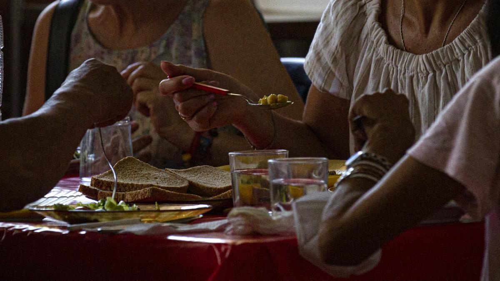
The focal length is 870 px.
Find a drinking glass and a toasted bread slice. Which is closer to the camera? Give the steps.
Drinking glass: pixel (111, 146), depth ≈ 125.2 cm
Toasted bread slice: pixel (138, 194), depth ≈ 94.6 cm
Depths: 94.6 < 125.2
Answer: toasted bread slice
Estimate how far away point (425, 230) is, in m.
0.835
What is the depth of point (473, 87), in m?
0.721
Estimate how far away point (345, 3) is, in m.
1.330
